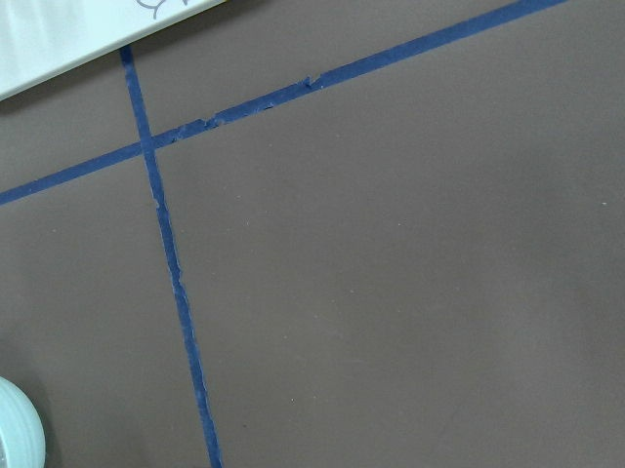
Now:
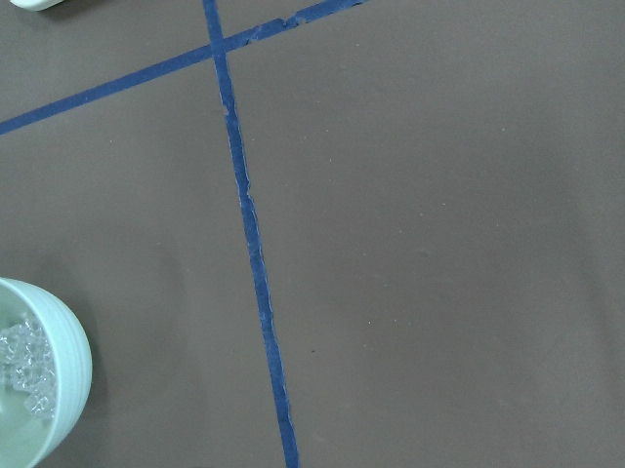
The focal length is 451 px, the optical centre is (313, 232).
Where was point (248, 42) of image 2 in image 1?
[174, 140]
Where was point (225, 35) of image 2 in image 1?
[153, 134]
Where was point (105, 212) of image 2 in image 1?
[52, 297]
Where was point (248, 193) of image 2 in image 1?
[180, 280]
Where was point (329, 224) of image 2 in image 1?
[253, 309]
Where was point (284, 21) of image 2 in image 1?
[205, 122]
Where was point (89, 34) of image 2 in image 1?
[30, 129]
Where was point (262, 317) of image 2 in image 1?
[197, 395]
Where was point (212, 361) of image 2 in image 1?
[155, 436]
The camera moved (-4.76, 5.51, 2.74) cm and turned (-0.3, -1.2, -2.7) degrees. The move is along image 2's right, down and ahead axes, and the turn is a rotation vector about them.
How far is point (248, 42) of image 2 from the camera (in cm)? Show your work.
In image 1: (174, 140)
Lens distortion: small
Corrected for the turn = (174, 140) rotated by (0.3, 1.2, 2.7) degrees = (189, 132)
Shift in y = 132 − 42 = 90 px
Pixels from centre = 132 − 232 = -100 px
Depth = (focal length × move down − pixels from centre × move ahead) / shift = (451 × 5.51 − (-100) × 2.74) / 90 = (2485.01 − (-274)) / 90 = 2759.01 / 90 = 30.7 cm
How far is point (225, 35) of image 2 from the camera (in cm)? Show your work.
In image 1: (153, 134)
Lens distortion: small
Corrected for the turn = (153, 134) rotated by (0.3, 1.2, 2.7) degrees = (168, 125)
Shift in y = 125 − 35 = 90 px
Pixels from centre = 125 − 232 = -107 px
Depth = (focal length × move down − pixels from centre × move ahead) / shift = (451 × 5.51 − (-107) × 2.74) / 90 = (2485.01 − (-293.18)) / 90 = 2778.19 / 90 = 30.9 cm
